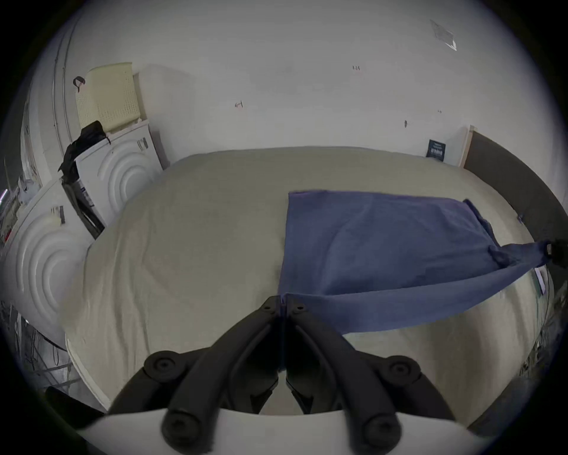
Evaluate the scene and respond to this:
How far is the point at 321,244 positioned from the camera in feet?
0.957

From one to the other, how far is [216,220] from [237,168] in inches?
13.26

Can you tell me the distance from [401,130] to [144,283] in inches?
51.28

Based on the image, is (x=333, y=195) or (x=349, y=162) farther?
(x=349, y=162)

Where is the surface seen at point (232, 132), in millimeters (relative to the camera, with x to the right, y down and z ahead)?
(-307, -560, 854)

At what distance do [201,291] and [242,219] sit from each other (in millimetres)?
183

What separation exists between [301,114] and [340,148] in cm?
27.9

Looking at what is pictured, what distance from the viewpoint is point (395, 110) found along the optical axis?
0.657m

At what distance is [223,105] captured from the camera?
2.426ft

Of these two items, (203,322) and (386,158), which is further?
(386,158)

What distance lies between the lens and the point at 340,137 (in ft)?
2.718

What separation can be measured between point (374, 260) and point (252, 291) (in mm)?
207

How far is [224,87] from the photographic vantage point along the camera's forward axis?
2.178 feet

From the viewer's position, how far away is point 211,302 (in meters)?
0.233

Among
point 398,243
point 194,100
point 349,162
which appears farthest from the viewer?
point 194,100

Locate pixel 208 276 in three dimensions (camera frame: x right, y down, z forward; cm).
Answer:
(-13.4, 8.5, 27.0)

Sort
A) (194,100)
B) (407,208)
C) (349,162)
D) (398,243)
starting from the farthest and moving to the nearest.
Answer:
(194,100)
(349,162)
(407,208)
(398,243)

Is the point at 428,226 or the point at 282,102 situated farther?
the point at 282,102

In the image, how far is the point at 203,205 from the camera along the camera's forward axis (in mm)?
435

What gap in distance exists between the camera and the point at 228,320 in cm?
21.3

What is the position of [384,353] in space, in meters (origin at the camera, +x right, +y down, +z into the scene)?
(0.136, 0.171, 0.159)

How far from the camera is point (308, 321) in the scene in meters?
0.080

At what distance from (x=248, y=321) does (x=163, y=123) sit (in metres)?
1.289
